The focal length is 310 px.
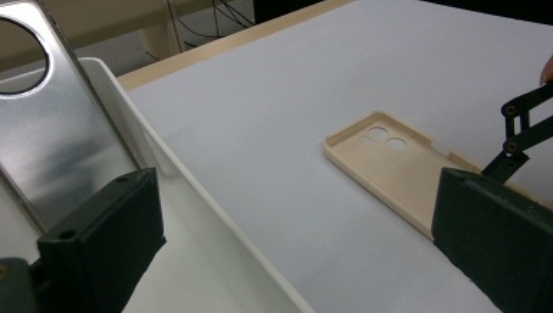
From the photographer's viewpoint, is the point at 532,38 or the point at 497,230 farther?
the point at 532,38

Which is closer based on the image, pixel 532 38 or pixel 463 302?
pixel 463 302

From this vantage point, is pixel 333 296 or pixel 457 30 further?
pixel 457 30

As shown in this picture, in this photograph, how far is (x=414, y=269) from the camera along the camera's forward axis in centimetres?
19.9

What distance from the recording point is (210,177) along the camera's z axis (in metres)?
0.270

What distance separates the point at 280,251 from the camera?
21.3 centimetres

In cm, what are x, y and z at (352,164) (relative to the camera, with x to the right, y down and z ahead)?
(6.6, 0.7, 27.2)

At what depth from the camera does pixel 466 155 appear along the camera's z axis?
10.73 inches

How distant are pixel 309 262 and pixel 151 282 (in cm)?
10.4

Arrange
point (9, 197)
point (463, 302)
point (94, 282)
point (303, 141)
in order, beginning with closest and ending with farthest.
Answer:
point (94, 282)
point (463, 302)
point (9, 197)
point (303, 141)

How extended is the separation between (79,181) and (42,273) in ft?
0.642

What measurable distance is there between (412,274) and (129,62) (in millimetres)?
2185

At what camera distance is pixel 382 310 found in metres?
0.180

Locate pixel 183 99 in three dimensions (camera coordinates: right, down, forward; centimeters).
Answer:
(-11.0, -6.7, 36.7)

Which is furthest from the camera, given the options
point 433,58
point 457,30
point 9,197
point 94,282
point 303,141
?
point 457,30

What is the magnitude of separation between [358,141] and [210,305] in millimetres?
189

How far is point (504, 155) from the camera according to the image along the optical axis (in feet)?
0.653

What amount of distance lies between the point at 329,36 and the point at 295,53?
2.99 inches

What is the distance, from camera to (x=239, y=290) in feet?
0.567

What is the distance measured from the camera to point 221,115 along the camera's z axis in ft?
1.110

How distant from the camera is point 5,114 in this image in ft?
0.669

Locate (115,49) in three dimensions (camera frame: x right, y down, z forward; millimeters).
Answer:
(-1124, -748, 2161)

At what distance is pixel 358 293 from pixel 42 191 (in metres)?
0.223
